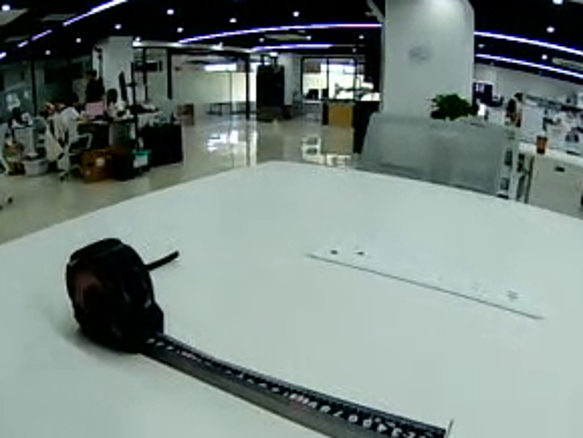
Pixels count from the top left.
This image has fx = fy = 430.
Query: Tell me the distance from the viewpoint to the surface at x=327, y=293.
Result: The camera is separated from the surface at x=327, y=293 by 0.437 metres.
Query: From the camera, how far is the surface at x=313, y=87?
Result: The range from the camera to the surface at x=313, y=87 is 6.066 metres.
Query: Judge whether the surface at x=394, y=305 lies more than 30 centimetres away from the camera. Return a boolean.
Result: True
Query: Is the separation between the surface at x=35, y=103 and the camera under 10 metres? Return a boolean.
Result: True
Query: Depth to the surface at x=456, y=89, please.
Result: Measured from the camera, the surface at x=456, y=89 is 5.372 metres away.
